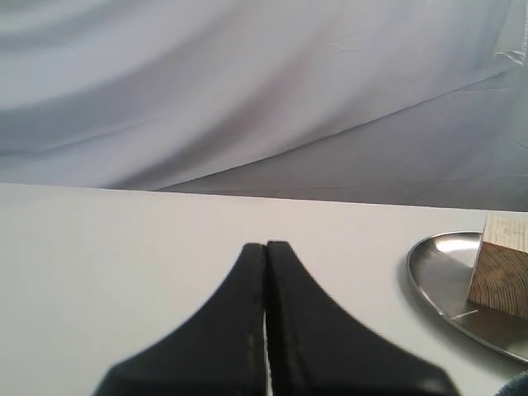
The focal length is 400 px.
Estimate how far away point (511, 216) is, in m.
0.688
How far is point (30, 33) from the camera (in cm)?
101.4
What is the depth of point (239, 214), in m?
0.649
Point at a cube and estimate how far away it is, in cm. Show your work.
Pixel: (503, 267)
Edge pixels: (496, 310), (518, 220)
Apparent size = √((518 − 496)² + (310 − 220)²) = 93 px
Physical size ≈ 11.0 cm
Distance from the camera = focal length × physical size / apparent size = 400 × 11.0 / 93 = 47.3 cm
